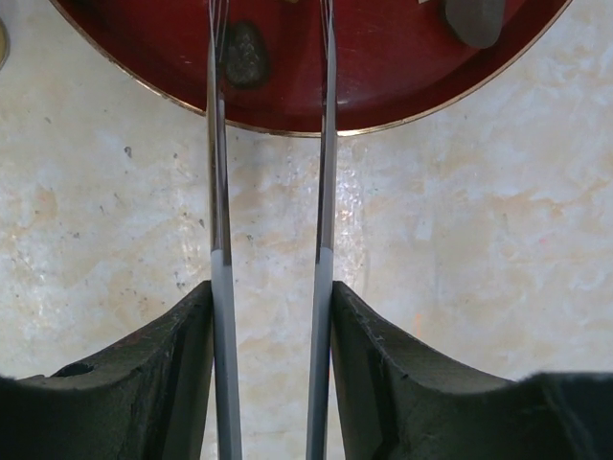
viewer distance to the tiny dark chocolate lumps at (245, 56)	21.0 centimeters
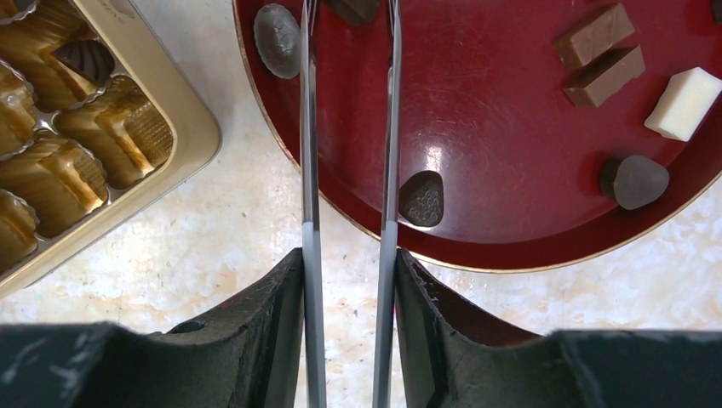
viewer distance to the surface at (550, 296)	25.3 centimeters
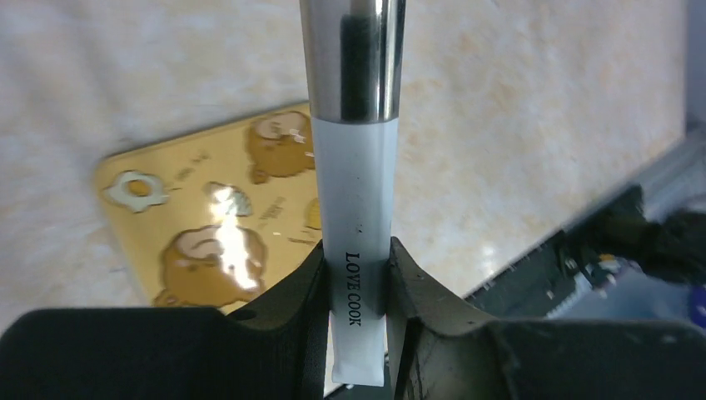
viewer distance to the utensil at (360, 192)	9.6 centimeters
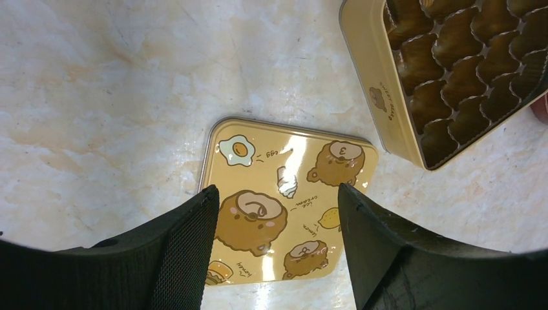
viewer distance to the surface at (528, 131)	40.4 centimeters
